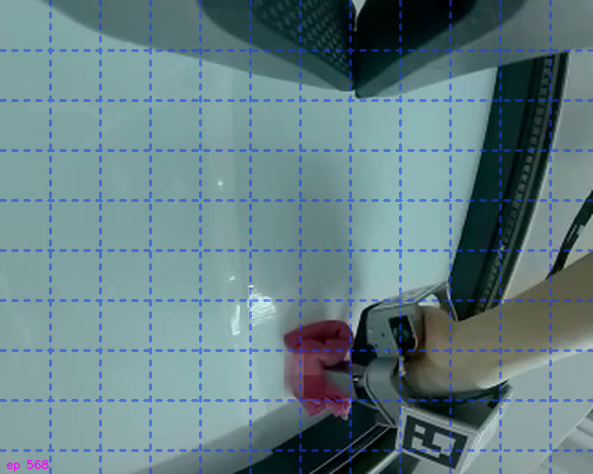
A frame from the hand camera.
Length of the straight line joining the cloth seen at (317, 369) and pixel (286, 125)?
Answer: 24.9 cm
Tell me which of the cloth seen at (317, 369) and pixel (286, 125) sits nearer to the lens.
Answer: Pretty sure it's pixel (286, 125).
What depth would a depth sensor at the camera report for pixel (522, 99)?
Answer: Roughly 29.4 cm.
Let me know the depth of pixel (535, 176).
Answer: I'd estimate 31.6 cm.
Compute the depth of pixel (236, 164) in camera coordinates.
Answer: Approximately 18.8 cm.
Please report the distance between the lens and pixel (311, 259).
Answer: That's 26.0 cm.
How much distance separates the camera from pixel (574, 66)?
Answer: I'd estimate 25.3 cm.
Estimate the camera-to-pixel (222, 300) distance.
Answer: Its depth is about 22.3 cm.
